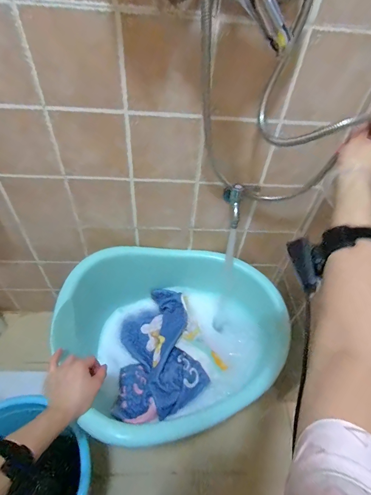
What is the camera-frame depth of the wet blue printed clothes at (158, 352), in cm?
77.7
